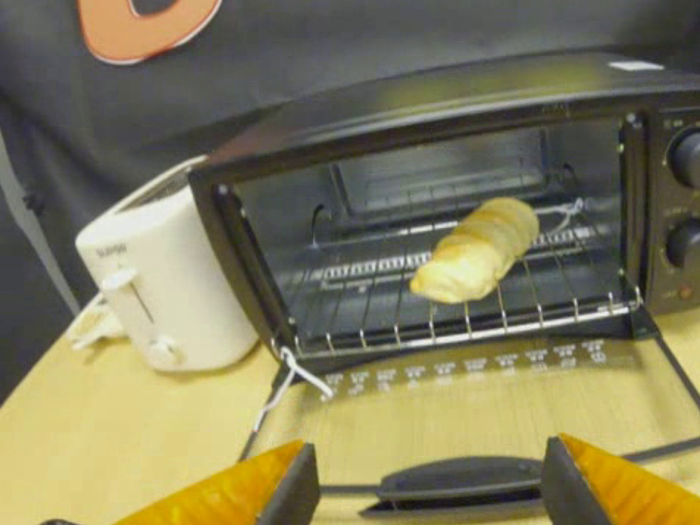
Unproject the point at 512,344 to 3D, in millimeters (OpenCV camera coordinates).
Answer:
(110, 65, 305)

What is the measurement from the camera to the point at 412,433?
258 mm

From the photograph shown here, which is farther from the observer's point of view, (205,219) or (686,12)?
(686,12)

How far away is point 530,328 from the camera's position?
285 mm

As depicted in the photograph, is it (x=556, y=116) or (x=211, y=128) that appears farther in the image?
(x=211, y=128)

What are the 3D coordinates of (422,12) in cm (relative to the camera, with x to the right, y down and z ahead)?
(8.1, -38.2, 54.1)

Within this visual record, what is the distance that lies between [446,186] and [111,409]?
40.2 centimetres

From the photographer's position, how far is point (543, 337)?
0.30m

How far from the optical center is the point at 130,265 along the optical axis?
0.32 m

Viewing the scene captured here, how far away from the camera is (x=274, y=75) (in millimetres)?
601

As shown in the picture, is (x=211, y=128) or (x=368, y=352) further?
(x=211, y=128)

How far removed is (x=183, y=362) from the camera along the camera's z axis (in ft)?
1.19

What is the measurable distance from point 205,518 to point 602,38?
0.70 meters

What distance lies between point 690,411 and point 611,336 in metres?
0.09

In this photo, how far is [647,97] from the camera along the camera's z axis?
193 mm

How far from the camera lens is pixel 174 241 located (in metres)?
0.31

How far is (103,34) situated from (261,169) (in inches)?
23.52

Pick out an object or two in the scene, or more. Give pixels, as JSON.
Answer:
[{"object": "toaster oven", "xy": [483, 197]}]
